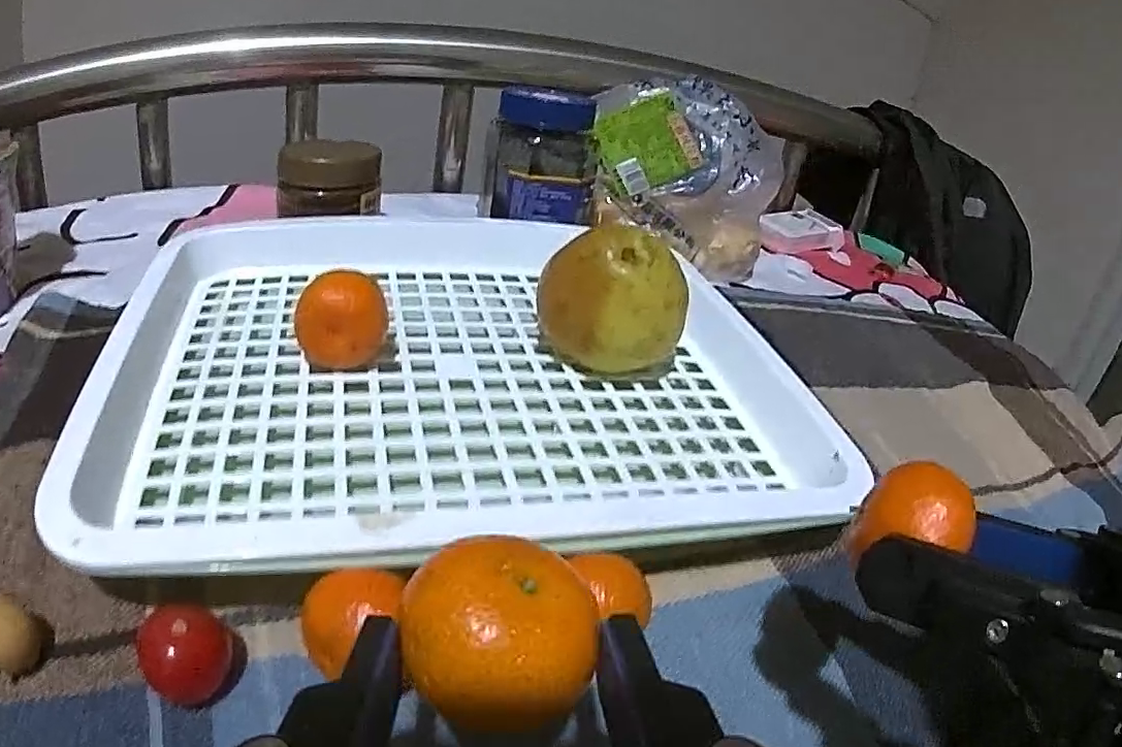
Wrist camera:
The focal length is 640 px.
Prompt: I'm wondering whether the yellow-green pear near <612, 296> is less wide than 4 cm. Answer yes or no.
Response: No.

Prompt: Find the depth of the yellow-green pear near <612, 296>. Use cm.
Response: 26.1 cm, roughly.

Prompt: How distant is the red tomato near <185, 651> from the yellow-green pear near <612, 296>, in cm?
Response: I'd say 21.2 cm.

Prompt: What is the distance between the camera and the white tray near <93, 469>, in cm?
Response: Looks like 19.2 cm.

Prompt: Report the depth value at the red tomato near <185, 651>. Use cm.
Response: Estimated at 15.4 cm.

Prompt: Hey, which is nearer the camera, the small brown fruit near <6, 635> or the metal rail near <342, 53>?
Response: The small brown fruit is closer to the camera.

